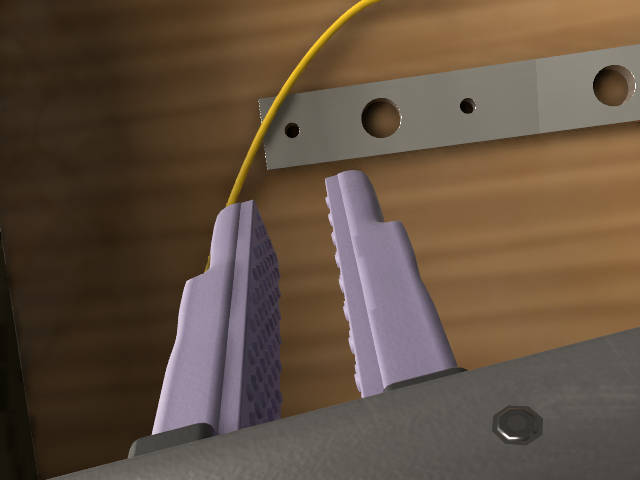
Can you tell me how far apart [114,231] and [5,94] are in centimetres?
9.5

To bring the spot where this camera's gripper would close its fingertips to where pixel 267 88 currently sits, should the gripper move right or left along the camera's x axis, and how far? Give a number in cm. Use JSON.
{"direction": "left", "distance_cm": 2.2}

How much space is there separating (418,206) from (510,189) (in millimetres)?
46

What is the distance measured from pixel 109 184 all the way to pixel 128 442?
0.451 ft

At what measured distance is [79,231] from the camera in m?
0.318

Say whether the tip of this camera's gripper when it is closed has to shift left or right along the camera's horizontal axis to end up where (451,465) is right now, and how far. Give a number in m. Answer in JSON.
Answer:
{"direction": "right", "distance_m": 0.017}

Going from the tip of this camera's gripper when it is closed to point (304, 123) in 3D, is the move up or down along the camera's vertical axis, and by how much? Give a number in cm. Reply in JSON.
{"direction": "up", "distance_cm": 5.4}

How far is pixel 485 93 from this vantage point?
0.292 meters

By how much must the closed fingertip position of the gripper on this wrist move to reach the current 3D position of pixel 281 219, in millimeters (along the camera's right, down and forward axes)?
(-15, -6, 156)

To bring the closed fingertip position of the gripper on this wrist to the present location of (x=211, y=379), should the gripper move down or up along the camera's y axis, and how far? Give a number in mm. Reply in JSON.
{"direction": "down", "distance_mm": 27}

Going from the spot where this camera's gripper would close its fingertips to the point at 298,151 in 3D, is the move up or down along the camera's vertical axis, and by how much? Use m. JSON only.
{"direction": "up", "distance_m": 0.040}

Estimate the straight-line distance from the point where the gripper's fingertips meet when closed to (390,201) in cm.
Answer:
15.8

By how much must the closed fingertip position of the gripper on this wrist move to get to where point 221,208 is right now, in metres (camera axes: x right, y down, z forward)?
(-0.046, -0.012, 0.159)

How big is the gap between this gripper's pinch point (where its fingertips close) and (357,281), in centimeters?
4.9

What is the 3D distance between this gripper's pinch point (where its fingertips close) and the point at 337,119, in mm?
156

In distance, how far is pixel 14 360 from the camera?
376 mm

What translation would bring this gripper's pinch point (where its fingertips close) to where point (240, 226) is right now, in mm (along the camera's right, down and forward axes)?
(-13, 2, -15)

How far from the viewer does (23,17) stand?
1.044ft

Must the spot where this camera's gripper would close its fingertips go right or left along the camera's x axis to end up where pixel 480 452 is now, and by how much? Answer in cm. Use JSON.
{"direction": "right", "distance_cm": 2.0}

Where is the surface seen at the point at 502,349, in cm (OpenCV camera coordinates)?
(9.2, 5.5, 30.1)
